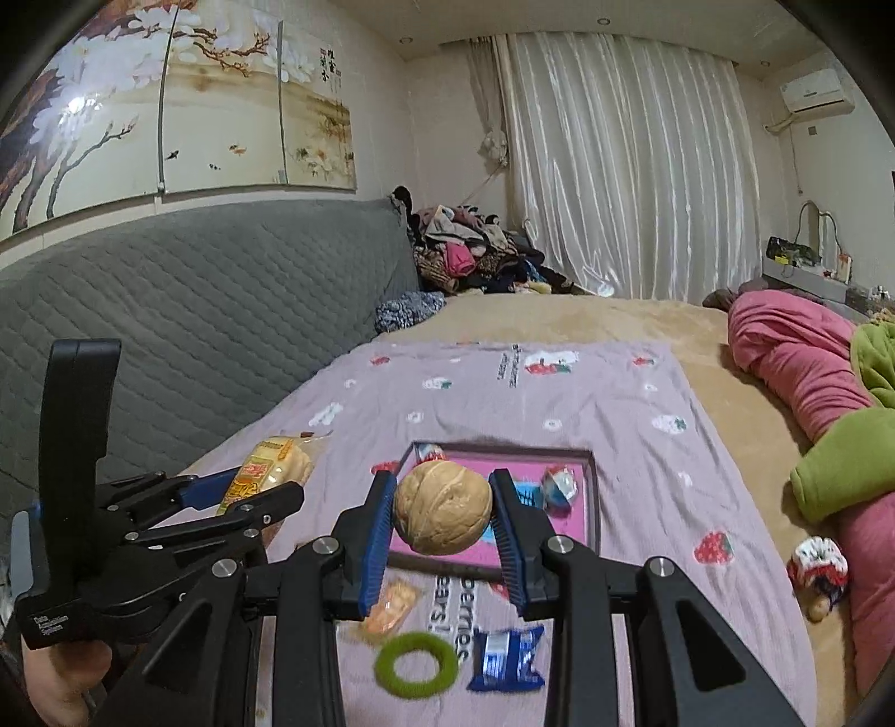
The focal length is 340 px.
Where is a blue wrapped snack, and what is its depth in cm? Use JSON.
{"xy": [505, 660], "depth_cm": 24.5}
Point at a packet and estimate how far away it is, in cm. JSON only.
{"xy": [269, 466], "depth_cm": 18.3}
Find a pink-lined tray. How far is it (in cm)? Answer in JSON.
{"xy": [582, 491], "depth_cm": 46.4}
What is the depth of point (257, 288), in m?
0.844
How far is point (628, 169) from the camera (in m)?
1.880
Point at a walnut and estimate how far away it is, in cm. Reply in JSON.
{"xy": [442, 509], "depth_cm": 9.5}
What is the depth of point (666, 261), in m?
2.123
